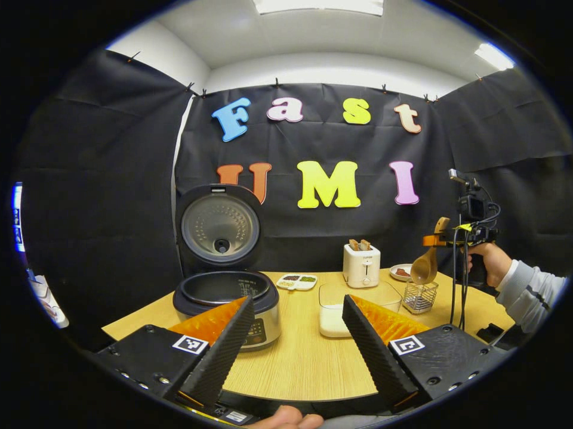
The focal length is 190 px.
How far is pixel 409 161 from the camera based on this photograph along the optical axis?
86.7cm

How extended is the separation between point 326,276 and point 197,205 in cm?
63.5

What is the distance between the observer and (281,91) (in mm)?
998

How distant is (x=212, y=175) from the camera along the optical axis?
40.10 inches

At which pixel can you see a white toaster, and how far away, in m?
[361,265], 0.605 m

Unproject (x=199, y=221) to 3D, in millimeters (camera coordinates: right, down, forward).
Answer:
(-212, 18, 431)

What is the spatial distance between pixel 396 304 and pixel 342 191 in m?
0.739

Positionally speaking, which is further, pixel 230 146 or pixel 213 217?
pixel 230 146

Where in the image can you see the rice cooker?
[226,298]

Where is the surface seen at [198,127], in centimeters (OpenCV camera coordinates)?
(-58.5, -63.1, 102.4)

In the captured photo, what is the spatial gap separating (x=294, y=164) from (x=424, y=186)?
0.738 metres

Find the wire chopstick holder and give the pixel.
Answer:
(421,297)

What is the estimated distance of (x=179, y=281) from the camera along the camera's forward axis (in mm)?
982

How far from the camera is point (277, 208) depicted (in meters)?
0.988

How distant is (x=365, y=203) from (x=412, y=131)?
598mm

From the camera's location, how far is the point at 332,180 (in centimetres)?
96.8

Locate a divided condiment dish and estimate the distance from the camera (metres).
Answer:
(295, 281), 0.725 metres

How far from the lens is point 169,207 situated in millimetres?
963

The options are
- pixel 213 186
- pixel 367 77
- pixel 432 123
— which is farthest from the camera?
pixel 367 77

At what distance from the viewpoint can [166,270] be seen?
2.987 feet

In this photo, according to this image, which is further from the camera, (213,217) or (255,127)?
(255,127)
